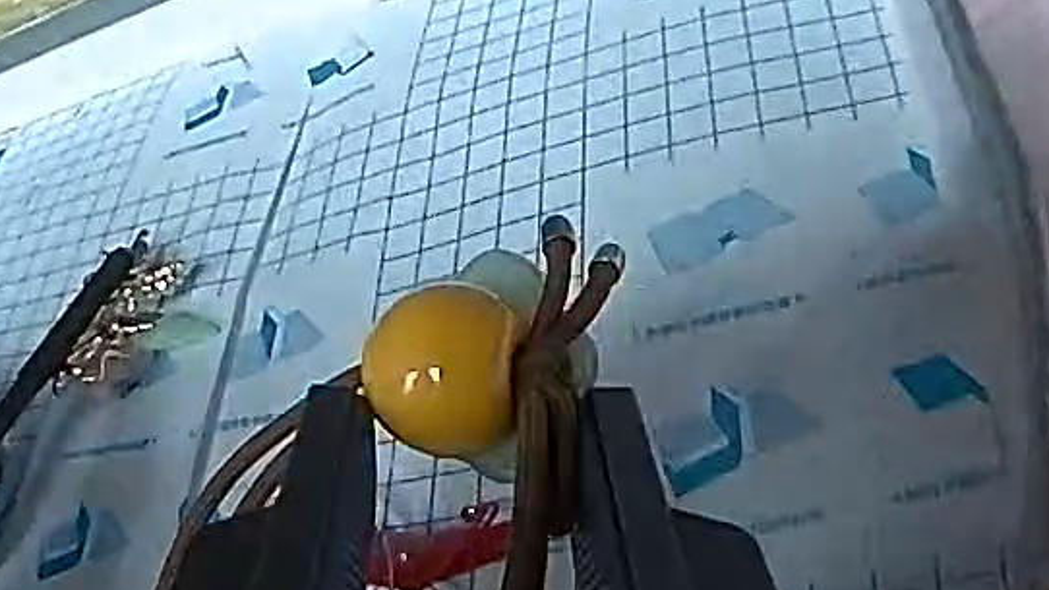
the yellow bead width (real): 15 millimetres
